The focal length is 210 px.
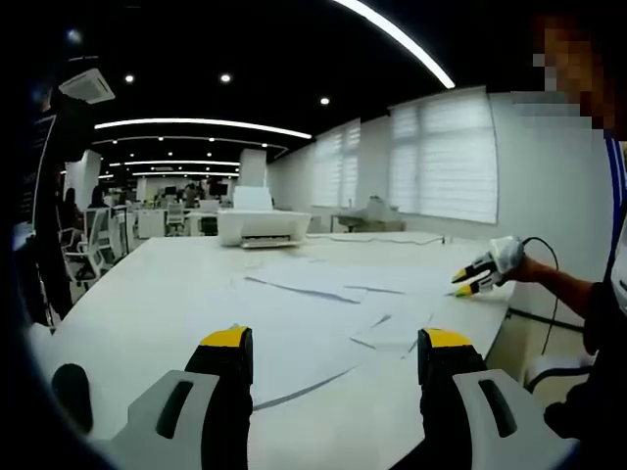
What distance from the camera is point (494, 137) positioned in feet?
5.405

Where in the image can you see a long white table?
(147, 294)

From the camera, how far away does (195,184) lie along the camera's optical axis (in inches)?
191.30

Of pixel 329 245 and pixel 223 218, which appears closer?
pixel 223 218

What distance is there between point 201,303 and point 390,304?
37.2 centimetres

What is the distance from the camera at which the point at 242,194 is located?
3.515 ft

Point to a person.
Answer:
[598,323]

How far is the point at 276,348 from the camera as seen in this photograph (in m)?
0.238

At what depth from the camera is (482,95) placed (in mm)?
1622

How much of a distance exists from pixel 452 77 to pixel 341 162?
103.94 inches

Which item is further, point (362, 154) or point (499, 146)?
point (362, 154)

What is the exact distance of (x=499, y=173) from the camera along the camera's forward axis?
5.522 ft

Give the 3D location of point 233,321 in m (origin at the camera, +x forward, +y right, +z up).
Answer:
(0.282, -0.155, -0.136)

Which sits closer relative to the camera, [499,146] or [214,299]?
[214,299]

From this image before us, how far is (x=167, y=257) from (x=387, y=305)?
0.693 m

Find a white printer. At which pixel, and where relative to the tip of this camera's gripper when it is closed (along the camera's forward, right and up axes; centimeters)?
[262,228], offset (76.0, -30.5, 8.1)

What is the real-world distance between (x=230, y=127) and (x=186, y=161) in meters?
1.984

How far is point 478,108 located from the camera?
1720 mm

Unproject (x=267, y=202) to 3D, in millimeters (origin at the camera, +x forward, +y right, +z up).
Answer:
(1145, -366, 191)

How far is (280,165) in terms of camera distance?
594.3 centimetres
